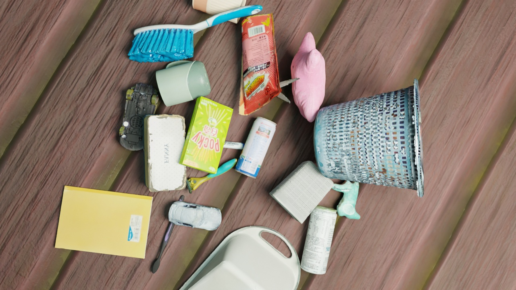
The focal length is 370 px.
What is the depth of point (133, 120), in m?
0.828
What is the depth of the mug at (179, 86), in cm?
84.2
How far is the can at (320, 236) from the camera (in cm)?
83.8
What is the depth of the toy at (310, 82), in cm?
81.2
